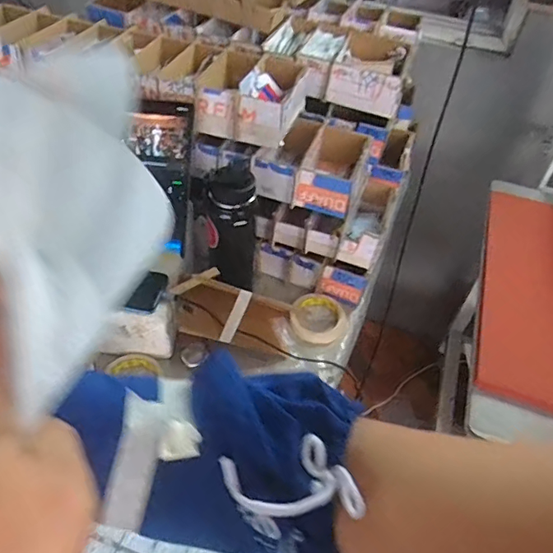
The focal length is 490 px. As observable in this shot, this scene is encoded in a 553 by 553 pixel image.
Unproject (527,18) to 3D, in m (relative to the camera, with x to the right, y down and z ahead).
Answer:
(0.535, -0.551, 1.046)

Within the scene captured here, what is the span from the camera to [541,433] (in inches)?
24.69

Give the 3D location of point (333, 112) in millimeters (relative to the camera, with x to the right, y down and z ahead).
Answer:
(111, -317, 947)

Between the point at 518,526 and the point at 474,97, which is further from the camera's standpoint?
the point at 474,97

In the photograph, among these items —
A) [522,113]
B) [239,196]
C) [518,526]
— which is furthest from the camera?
[522,113]

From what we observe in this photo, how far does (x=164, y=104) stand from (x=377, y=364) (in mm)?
1195

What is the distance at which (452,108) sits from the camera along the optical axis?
1387mm

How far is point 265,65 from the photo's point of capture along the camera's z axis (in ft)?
2.85

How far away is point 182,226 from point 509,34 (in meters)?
0.89

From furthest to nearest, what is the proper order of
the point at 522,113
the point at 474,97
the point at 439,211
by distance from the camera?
the point at 439,211 > the point at 474,97 > the point at 522,113

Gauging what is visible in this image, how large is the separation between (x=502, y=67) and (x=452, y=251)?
0.68 meters

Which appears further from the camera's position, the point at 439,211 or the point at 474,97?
the point at 439,211

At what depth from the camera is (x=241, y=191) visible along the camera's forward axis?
72.6cm

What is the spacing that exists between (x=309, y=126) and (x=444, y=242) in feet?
3.22

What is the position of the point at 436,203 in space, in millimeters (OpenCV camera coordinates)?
(528, -240, 1617)

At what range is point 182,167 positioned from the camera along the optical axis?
801mm

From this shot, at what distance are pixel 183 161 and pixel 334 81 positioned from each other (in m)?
0.33

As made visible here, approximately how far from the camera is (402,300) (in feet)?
6.40

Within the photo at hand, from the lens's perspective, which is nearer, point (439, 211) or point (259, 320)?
point (259, 320)

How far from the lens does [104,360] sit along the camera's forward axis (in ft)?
2.53

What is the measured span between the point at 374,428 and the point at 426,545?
0.07m

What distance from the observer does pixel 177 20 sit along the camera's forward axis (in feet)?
3.06

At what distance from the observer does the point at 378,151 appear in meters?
0.93
